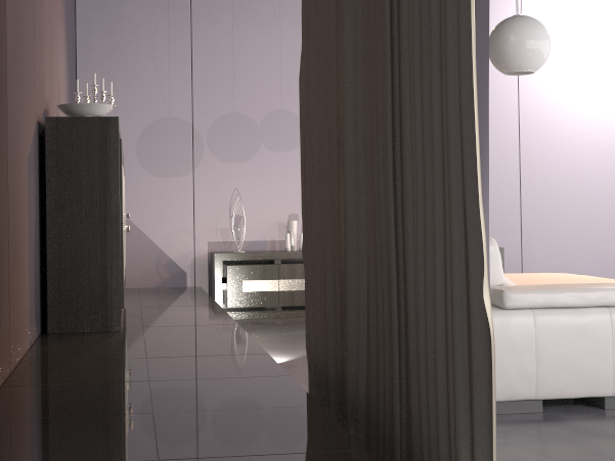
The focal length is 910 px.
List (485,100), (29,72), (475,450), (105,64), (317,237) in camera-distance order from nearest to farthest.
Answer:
(475,450), (485,100), (317,237), (29,72), (105,64)

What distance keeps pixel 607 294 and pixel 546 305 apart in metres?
0.28

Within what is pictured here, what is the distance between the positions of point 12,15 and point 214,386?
1.67 metres

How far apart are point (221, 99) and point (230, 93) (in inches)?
3.9

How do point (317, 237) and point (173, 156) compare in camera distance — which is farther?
point (173, 156)

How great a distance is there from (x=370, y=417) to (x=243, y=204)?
5340 millimetres

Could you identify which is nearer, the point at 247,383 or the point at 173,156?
the point at 247,383

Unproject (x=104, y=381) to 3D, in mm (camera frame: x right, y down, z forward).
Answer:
(-703, 525, 3121)

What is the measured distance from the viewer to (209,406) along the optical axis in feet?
8.93

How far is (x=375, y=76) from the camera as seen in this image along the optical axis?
8.72 feet

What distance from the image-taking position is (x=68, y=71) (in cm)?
667

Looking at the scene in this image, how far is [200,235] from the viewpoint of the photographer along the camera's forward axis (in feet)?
25.9

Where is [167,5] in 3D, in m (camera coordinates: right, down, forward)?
(-1.23, -1.97, 7.81)

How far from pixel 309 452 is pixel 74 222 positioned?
2.59 m

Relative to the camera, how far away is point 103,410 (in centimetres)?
266

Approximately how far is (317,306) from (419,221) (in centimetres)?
132

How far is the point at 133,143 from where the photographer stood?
306 inches

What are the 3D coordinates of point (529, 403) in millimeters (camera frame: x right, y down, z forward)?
(949, 741, 3999)

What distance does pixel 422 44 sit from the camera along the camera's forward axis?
2.17 metres

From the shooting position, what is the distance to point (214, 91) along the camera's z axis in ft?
25.9

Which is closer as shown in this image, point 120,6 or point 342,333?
point 342,333

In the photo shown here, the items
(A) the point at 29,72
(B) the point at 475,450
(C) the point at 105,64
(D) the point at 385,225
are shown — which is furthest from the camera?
(C) the point at 105,64

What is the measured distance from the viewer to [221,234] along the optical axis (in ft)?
26.0
